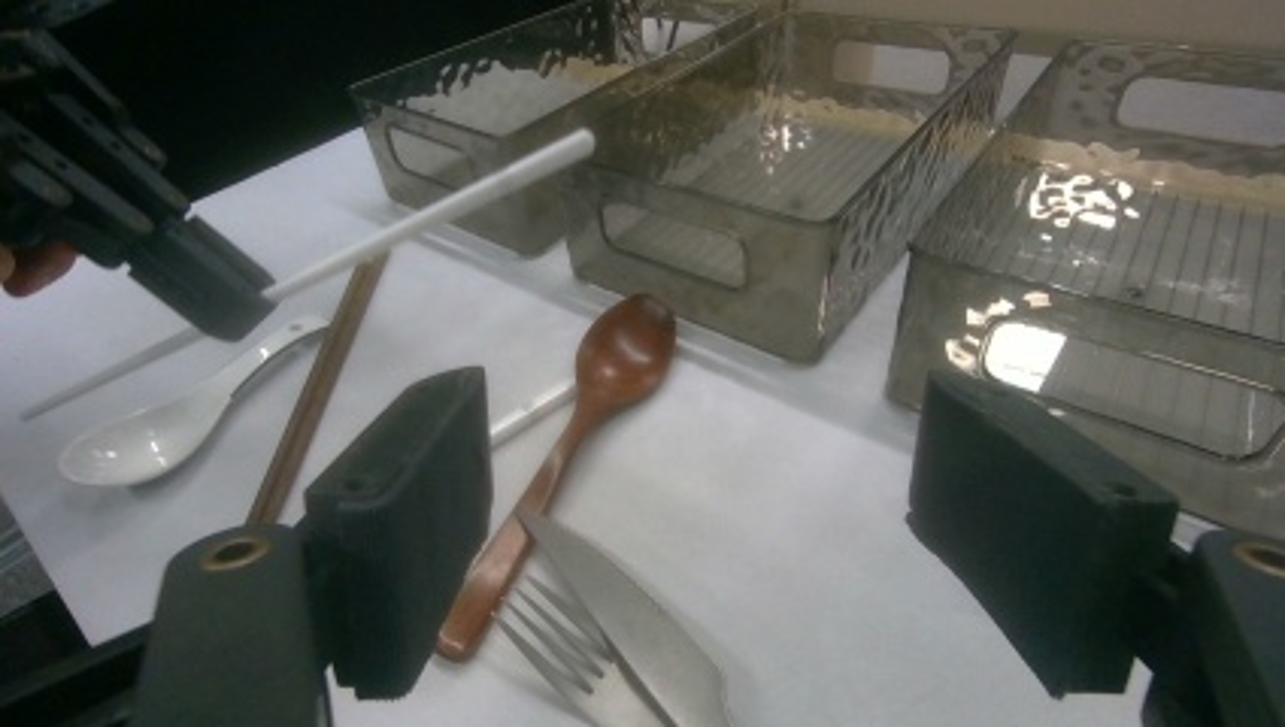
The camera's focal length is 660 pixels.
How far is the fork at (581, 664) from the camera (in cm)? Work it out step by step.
Physical span ≈ 2.0 cm
Opposite edges: (556, 689), (604, 642)
Apparent span = √((604 - 556)² + (689 - 642)²) = 67 px
Depth = focal length · physical span / apparent span = 660 · 2.0 / 67 = 19.7 cm
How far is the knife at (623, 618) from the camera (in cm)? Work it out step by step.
Physical span ≈ 1.7 cm
Opposite edges: (606, 633), (649, 599)
Apparent span = √((649 - 606)² + (633 - 599)²) = 55 px
Depth = focal length · physical span / apparent span = 660 · 1.7 / 55 = 20.4 cm
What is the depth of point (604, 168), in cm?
30.4
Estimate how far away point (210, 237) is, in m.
0.23
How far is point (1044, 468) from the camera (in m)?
0.07
